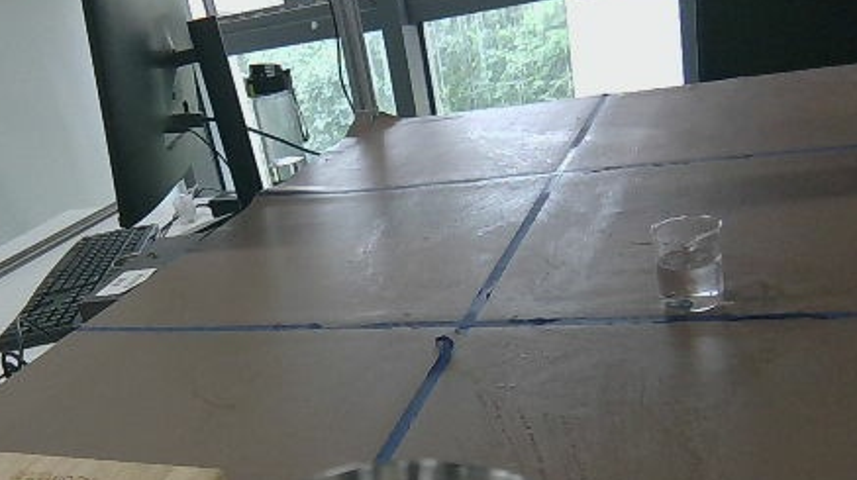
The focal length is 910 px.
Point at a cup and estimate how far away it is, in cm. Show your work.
Position in the image: (687, 241)
Endpoints: (657, 264), (719, 262)
Apparent span = sqrt((719 - 657)**2 + (264 - 262)**2) = 62 px
Real span ~ 4.3 cm
Distance from the camera = focal length * real span / apparent span = 910 * 4.3 / 62 = 63.1 cm
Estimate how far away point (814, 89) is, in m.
1.15
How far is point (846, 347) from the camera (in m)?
0.57
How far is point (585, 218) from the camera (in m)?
0.89
